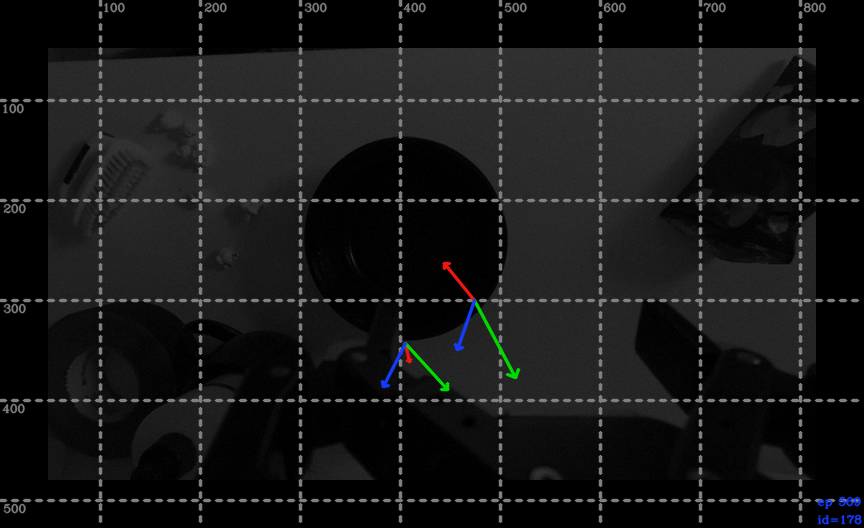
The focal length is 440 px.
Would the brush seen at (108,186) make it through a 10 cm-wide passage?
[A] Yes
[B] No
A
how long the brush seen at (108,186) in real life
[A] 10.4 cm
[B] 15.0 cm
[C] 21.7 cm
A
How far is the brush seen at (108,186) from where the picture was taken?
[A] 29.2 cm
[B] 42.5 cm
B
